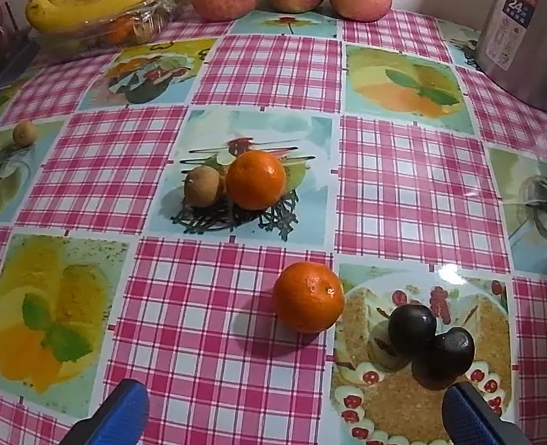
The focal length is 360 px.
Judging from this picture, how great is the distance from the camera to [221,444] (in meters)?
0.152

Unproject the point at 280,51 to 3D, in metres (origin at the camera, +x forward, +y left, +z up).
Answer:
(0.319, -0.005, 0.168)

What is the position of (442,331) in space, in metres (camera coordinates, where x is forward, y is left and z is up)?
(0.180, -0.098, -0.060)

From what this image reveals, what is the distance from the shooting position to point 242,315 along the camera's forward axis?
0.622 feet

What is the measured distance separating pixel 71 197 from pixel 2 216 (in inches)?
2.97

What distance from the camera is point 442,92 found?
29.0 centimetres

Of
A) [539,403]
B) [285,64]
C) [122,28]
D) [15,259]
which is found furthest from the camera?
[122,28]

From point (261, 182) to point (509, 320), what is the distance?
17.6 centimetres

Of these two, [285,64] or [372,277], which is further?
[285,64]

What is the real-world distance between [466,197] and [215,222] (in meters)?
0.175

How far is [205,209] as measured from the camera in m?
0.227

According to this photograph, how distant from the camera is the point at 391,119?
268 millimetres

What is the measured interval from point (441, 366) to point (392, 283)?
0.185 ft

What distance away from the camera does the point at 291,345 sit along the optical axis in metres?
0.180

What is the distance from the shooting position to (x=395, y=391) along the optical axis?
0.164 meters

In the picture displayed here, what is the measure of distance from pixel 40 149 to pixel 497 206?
38.8 centimetres

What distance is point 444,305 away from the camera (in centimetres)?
18.8

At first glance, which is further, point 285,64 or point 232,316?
point 285,64

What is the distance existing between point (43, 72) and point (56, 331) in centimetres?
34.5

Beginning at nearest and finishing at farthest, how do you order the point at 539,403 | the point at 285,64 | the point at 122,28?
the point at 539,403 → the point at 285,64 → the point at 122,28

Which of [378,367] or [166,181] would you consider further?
[166,181]

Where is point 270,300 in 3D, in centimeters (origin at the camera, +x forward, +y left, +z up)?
(19.4, 0.2, -4.3)

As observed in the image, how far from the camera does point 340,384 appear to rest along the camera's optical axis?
0.549 feet
